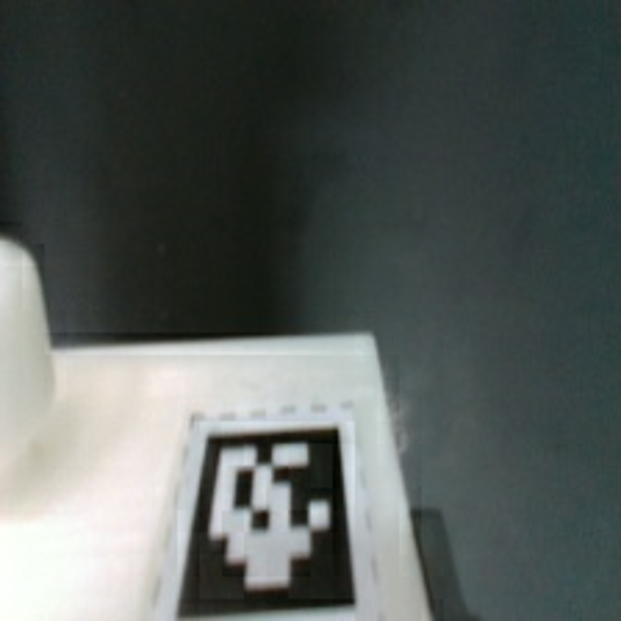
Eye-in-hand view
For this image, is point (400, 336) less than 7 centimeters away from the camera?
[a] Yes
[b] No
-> b
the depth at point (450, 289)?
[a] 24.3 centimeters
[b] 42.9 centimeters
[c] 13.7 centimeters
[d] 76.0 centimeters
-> c
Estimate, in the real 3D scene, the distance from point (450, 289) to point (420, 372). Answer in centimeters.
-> 1.8 centimeters
